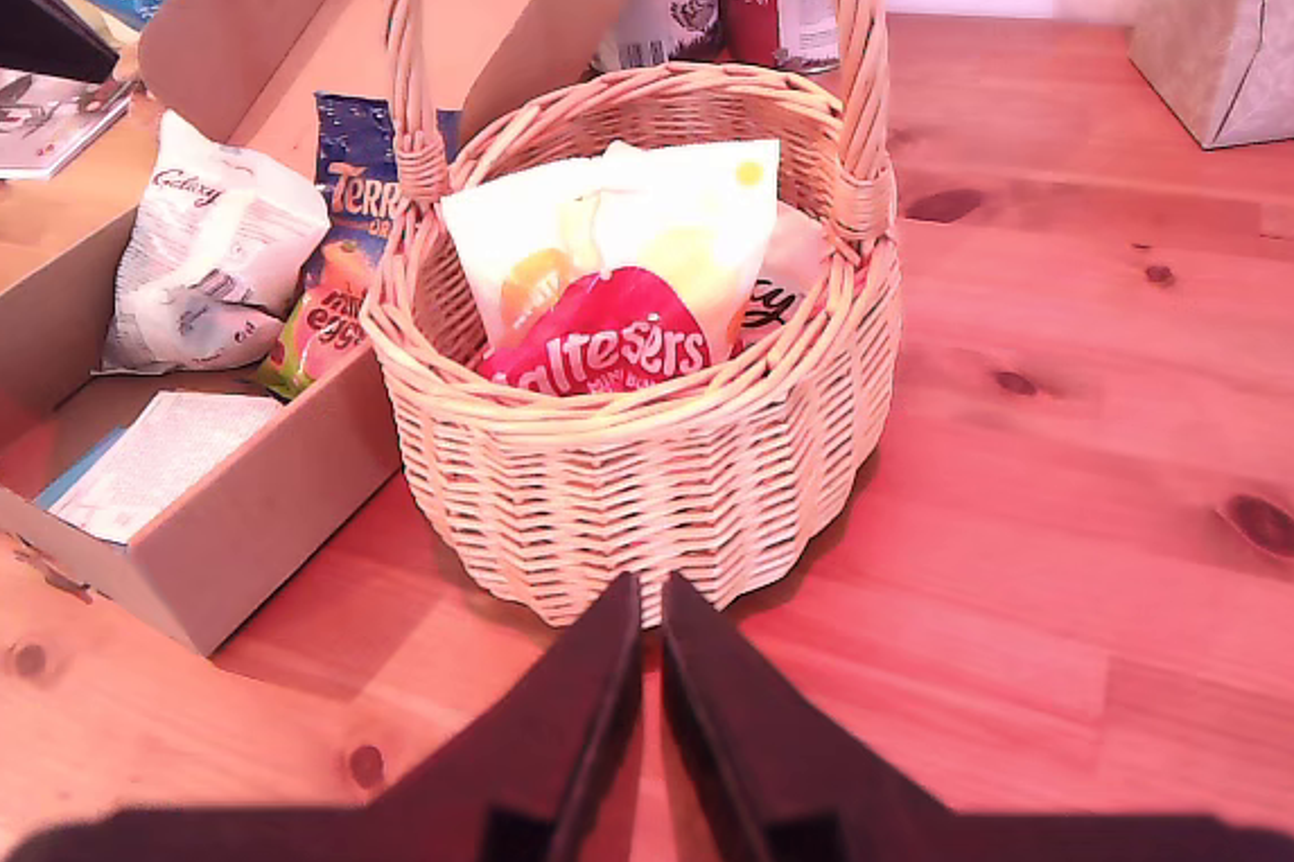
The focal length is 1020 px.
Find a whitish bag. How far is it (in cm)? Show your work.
Pixel: (229, 224)
Opposite edges: (188, 365), (252, 151)
Span in the image = sqrt((252 - 188)^2 + (365 - 151)^2) = 223 px
True span: about 10.9 cm
Distance = focal length * true span / span in the image = 1020 * 10.9 / 223 = 49.9 cm
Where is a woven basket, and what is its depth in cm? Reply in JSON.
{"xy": [705, 475], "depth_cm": 30.3}
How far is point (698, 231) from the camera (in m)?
0.323
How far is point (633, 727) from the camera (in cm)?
11.4
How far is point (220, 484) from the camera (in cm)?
35.7
